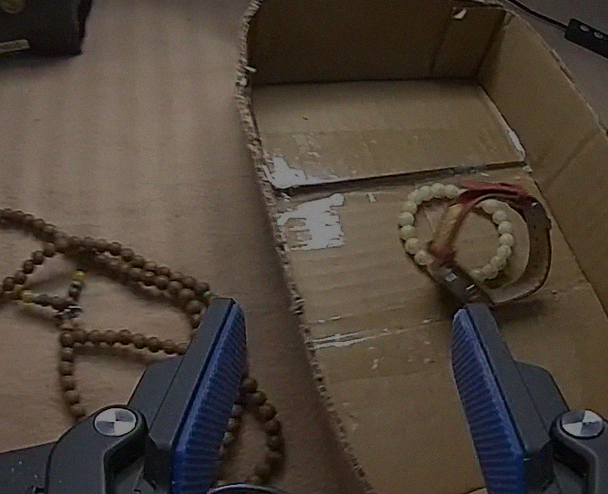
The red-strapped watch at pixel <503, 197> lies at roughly 26 cm from the camera.
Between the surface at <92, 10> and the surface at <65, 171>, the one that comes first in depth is the surface at <65, 171>.
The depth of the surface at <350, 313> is 25 cm.
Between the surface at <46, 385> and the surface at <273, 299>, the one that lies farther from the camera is the surface at <273, 299>.
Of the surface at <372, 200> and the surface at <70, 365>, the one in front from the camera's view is the surface at <70, 365>.
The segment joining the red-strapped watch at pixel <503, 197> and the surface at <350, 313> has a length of 10 cm.
